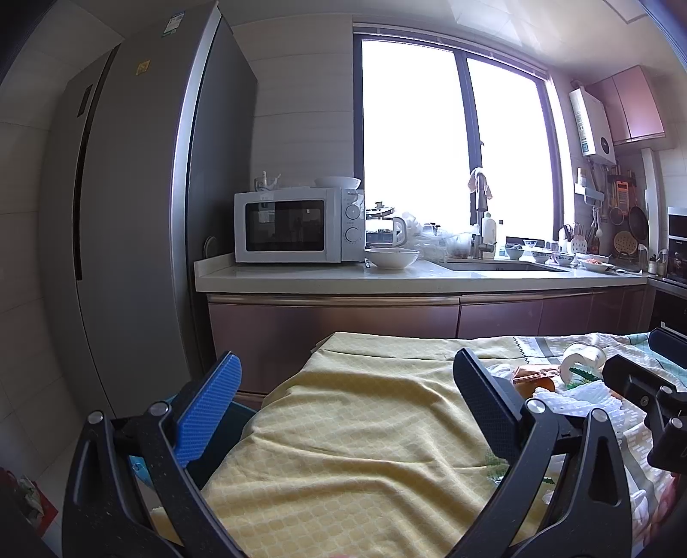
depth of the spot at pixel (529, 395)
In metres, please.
In camera coordinates, the spot at pixel (529, 395) has a depth of 0.250 m.

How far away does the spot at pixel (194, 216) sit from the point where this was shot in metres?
The spot at pixel (194, 216) appears at a camera distance of 0.671 m.

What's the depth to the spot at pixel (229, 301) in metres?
The spot at pixel (229, 301) sits 0.685 m from the camera.

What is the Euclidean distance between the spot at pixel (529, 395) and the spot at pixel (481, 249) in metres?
The spot at pixel (529, 395) and the spot at pixel (481, 249) sit about 1.048 m from each other.

